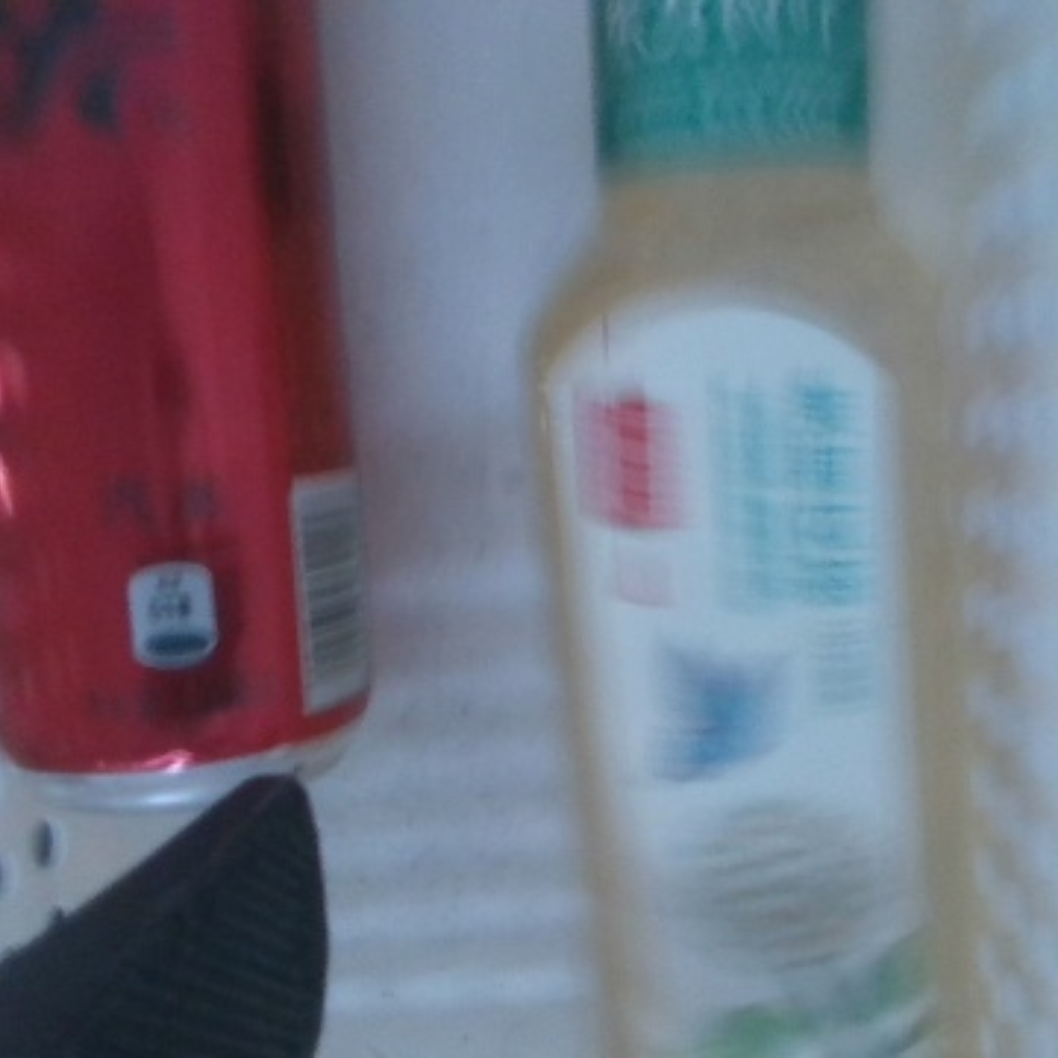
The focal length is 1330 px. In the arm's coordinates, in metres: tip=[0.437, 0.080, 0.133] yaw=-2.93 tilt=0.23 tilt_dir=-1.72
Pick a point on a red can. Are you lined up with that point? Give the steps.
Red can: pixel (139, 386)
Where the gripper would land: (680, 711)
Offset right in the picture: about -0.067 m
Offset up in the picture: about 0.044 m
Picture right, in the arm's axes = (cos(yaw), sin(yaw)) = (cos(-2.93), sin(-2.93)) = (-0.978, -0.210)
Picture up, in the arm's axes = (-sin(yaw), cos(yaw)) = (0.210, -0.978)
Move = offset right * picture right + offset up * picture up = -0.067 * (-0.978, -0.210) + 0.044 * (0.210, -0.978) = (0.075, -0.029) m
Target = tip + move = (0.437, 0.080) + (0.075, -0.029) = (0.512, 0.051) m
Length of the move = sqrt(0.075^2 + (-0.029)^2) = 0.080 m
Lined up (within 0.02 m)? 0.080 >= 0.02, so no
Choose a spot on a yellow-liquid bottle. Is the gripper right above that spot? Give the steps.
Yellow-liquid bottle: pixel (742, 559)
Where the gripper would land: (680, 711)
Offset right in the picture: about 0.008 m
Offset up in the picture: about 0.020 m
Picture right, in the arm's axes = (cos(yaw), sin(yaw)) = (cos(-2.93), sin(-2.93)) = (-0.978, -0.210)
Picture up, in the arm's axes = (-sin(yaw), cos(yaw)) = (0.210, -0.978)
Move = offset right * picture right + offset up * picture up = 0.008 * (-0.978, -0.210) + 0.020 * (0.210, -0.978) = (-0.004, -0.021) m
Target = tip + move = (0.437, 0.080) + (-0.004, -0.021) = (0.433, 0.059) m
Length of the move = sqrt((-0.004)^2 + (-0.021)^2) = 0.021 m
Lined up (within 0.02 m)? 0.021 >= 0.02, so no
